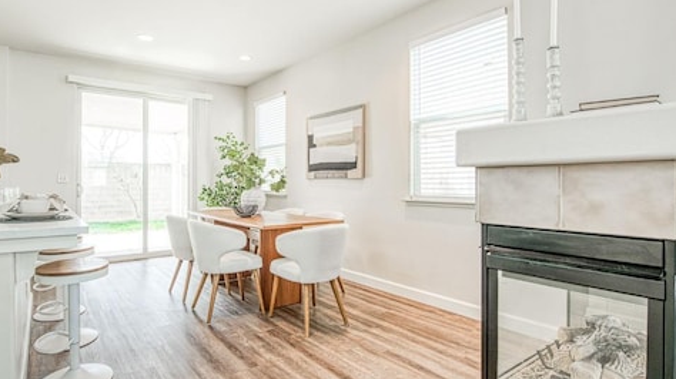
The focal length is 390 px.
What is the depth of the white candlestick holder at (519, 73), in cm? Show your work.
Edges: (518, 36), (518, 121)
True span ≈ 34.2 cm
Span in pixels = 121 - 36 = 85 px
Depth = focal length * true span / span in pixels = 390 * 34.2 / 85 = 156.9 cm
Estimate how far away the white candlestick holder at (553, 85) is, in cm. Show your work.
Edges: (553, 46), (554, 116)
True span ≈ 26.6 cm
Span in pixels = sqrt((554 - 553)^2 + (116 - 46)^2) = 70 px
Depth = focal length * true span / span in pixels = 390 * 26.6 / 70 = 148.2 cm
